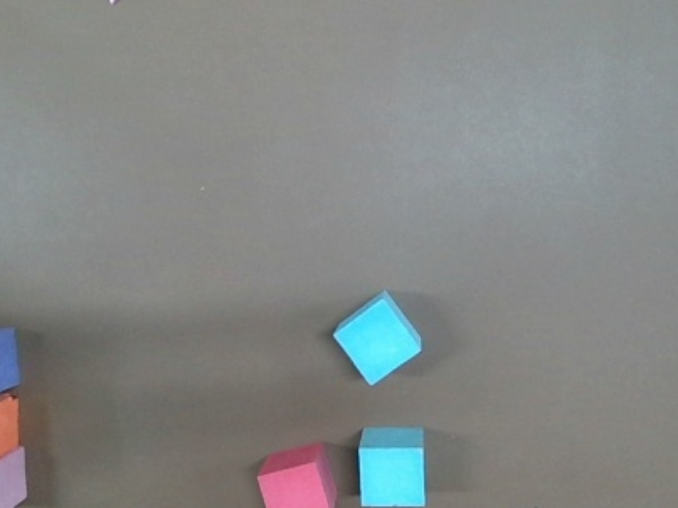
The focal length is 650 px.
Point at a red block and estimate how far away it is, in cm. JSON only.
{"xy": [298, 486], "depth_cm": 62.6}
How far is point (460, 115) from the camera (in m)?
0.63
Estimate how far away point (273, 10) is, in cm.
63.0
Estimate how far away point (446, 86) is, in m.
0.63
